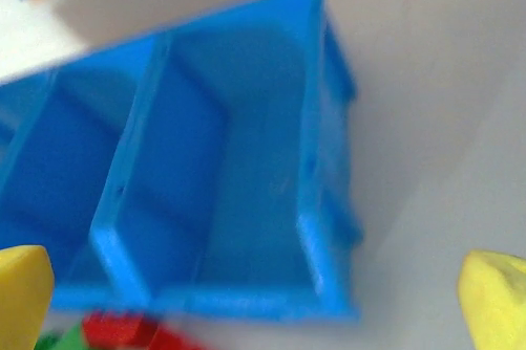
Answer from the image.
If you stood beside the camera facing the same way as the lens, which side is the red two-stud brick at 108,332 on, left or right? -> left
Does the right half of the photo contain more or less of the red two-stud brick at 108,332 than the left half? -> less
